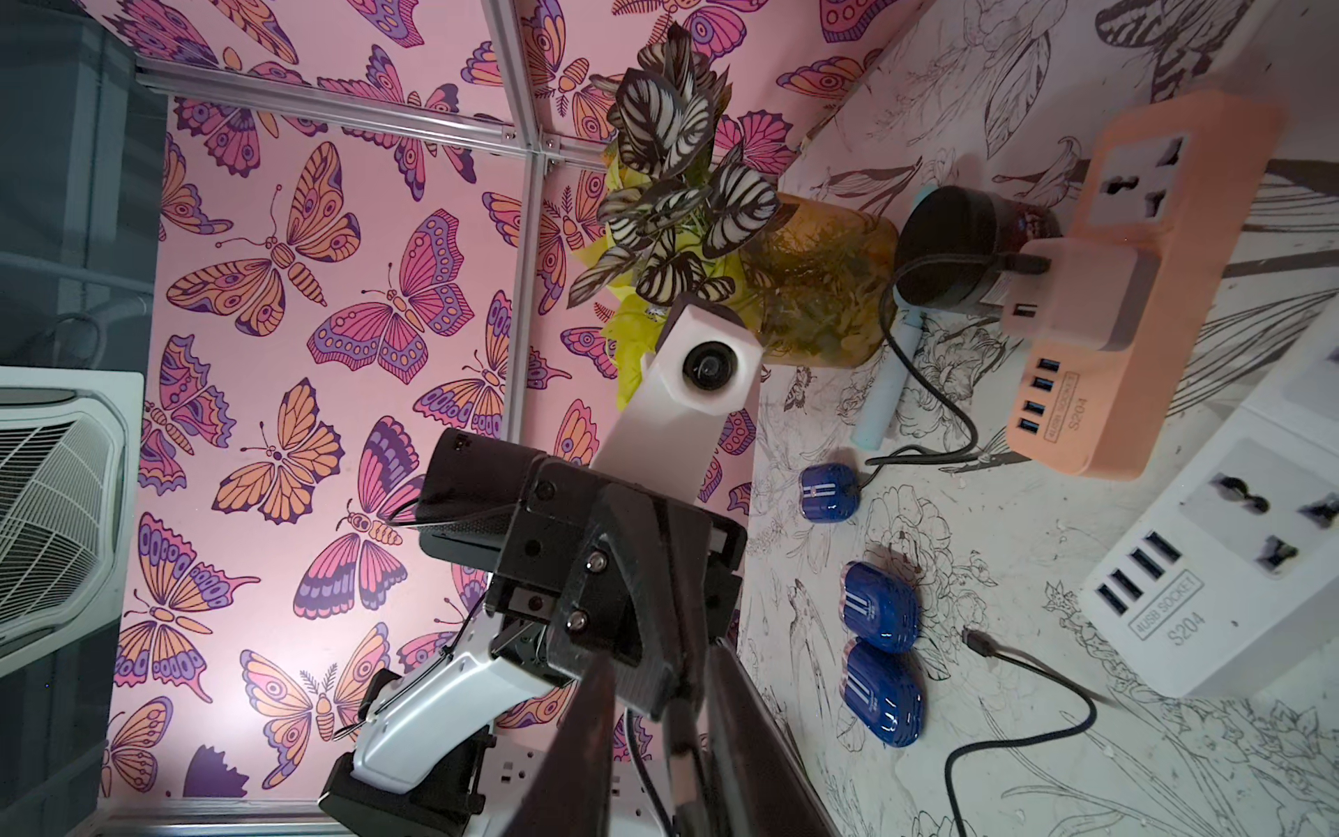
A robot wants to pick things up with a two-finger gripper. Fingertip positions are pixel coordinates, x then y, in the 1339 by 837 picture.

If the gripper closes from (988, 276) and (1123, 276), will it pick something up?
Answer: Yes

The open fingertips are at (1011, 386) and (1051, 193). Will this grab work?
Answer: Yes

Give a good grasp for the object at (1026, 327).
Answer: [[1043, 375], [1059, 203]]

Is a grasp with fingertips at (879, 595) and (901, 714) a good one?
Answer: No

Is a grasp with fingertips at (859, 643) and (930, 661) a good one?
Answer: Yes

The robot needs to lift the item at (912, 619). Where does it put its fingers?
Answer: [[870, 552], [917, 651]]

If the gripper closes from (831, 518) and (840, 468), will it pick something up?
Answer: No

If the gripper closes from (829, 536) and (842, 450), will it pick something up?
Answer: Yes

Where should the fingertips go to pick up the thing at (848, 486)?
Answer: [[837, 455], [840, 534]]

